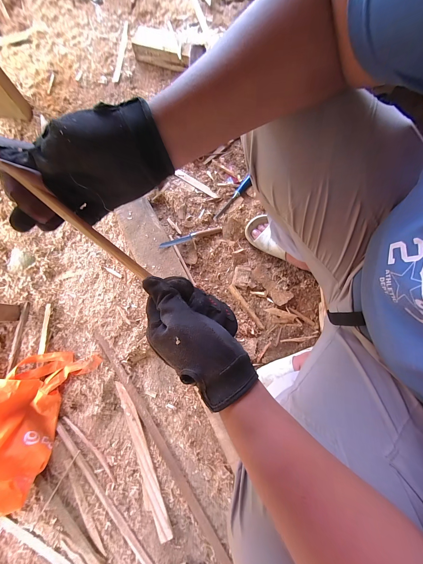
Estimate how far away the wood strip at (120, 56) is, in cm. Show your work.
Edge pixels: (128, 22), (115, 83)
True size ≈ 25.8 cm
Apparent size = √((128 - 115)² + (83 - 22)²) = 62 px
Focal length ≈ 220 px
Distance = focal length · true size / apparent size = 220 · 25.8 / 62 = 91.5 cm
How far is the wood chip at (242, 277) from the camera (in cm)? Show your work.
Edge pixels: (244, 265), (239, 288)
True size ≈ 7.2 cm
Apparent size = √((244 - 239)² + (288 - 265)²) = 24 px
Distance = focal length · true size / apparent size = 220 · 7.2 / 24 = 66.0 cm
